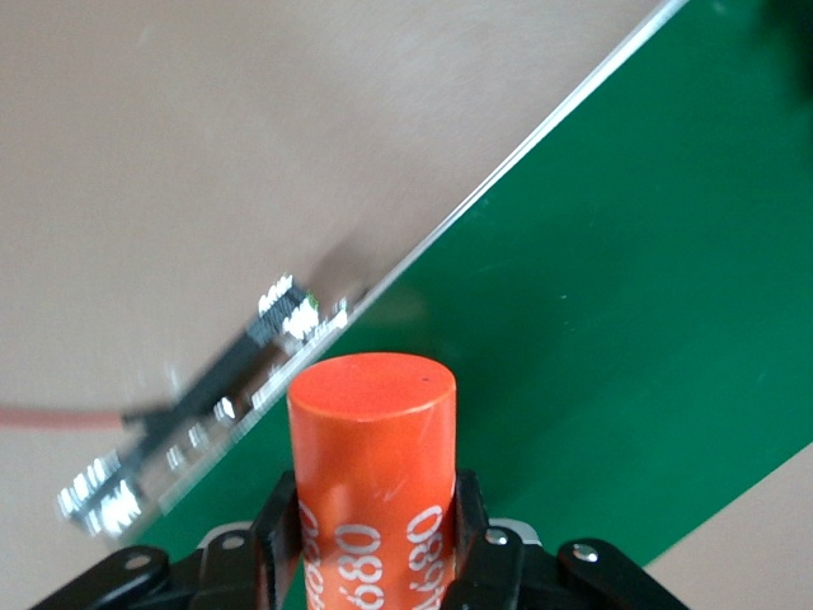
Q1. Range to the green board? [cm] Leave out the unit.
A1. 16.5

